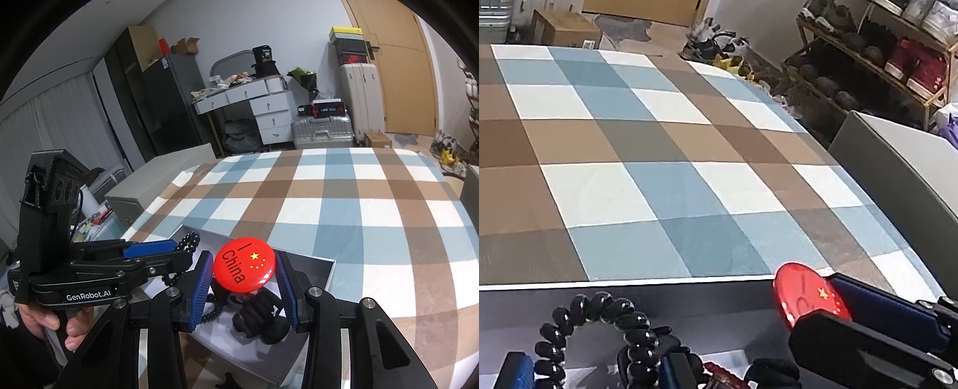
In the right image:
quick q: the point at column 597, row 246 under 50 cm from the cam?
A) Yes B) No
A

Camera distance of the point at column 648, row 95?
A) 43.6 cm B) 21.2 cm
A

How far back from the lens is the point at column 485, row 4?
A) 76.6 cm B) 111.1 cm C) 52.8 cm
B

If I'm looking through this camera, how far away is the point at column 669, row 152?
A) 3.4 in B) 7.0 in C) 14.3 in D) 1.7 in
C

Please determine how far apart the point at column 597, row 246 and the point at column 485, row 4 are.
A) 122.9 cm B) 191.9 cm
A

